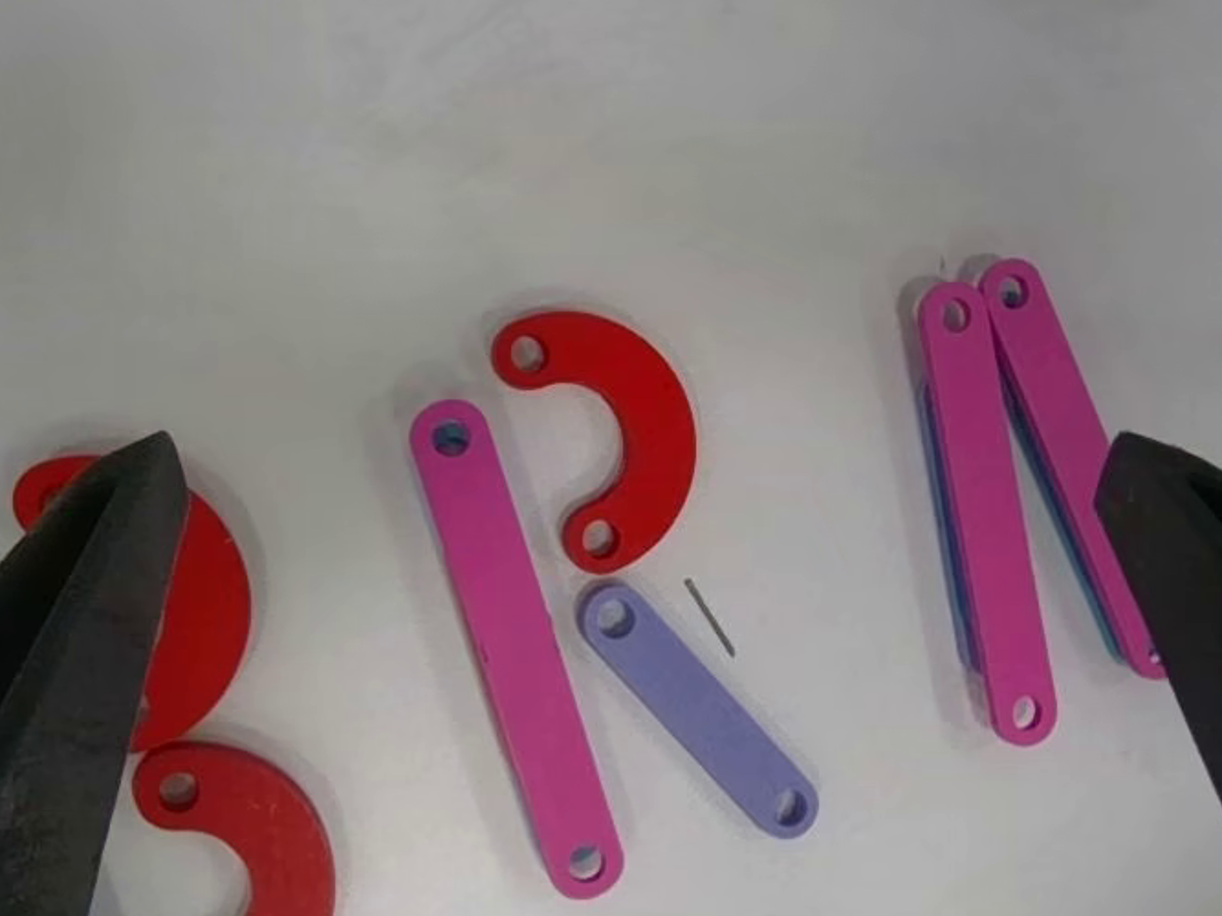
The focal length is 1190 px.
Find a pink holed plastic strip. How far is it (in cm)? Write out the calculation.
Pixel: (491, 574)
Edge pixels: (438, 404), (593, 895)
Size in pixels = √((593 - 438)² + (895 - 404)²) = 515 px
True size ≈ 13.1 cm
Distance from the camera = focal length × true size / size in pixels = 1190 × 13.1 / 515 = 30.3 cm
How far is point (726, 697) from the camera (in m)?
0.32
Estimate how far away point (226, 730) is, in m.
0.29
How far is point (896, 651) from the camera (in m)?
0.33
